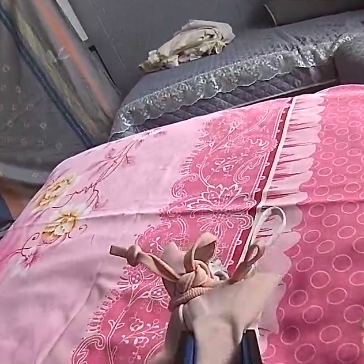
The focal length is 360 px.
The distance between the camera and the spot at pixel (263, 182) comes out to 370 mm.
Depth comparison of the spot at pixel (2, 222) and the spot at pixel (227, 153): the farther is the spot at pixel (2, 222).
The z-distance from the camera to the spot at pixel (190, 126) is 569 mm.
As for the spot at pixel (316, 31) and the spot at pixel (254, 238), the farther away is the spot at pixel (316, 31).
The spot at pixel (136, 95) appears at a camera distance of 1562 mm.
